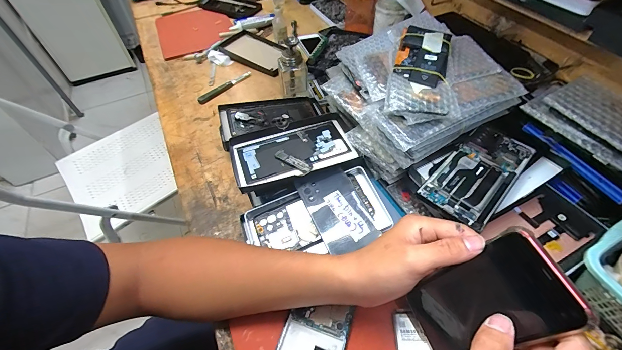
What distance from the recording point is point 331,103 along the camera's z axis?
1.685 feet

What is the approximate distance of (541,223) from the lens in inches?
13.98

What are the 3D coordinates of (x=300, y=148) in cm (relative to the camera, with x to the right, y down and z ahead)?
(-1.6, -4.1, 43.9)

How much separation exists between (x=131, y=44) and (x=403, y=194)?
6.784ft

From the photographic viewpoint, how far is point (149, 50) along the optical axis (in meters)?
0.707

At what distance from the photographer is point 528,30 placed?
0.439 meters

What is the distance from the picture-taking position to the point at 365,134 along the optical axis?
1.360 feet

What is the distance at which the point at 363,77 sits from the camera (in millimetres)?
393

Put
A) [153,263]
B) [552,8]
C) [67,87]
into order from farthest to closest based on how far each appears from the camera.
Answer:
[67,87], [552,8], [153,263]

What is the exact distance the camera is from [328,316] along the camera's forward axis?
1.083ft

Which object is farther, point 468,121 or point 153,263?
point 468,121

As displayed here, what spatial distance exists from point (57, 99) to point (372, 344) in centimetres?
180.8

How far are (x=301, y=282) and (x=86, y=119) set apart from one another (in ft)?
5.614

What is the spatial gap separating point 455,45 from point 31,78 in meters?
1.806

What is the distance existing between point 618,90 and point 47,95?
6.527ft

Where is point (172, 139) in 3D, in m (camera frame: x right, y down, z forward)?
(-0.250, -0.064, 0.522)

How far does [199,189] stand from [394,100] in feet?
1.047

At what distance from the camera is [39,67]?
1.375m

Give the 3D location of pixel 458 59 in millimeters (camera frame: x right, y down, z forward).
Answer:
(199, -155, 389)

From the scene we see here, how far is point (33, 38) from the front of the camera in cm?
133.8

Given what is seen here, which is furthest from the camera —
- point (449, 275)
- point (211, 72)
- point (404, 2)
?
point (211, 72)

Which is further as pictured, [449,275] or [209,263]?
[449,275]

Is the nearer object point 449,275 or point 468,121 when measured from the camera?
point 468,121
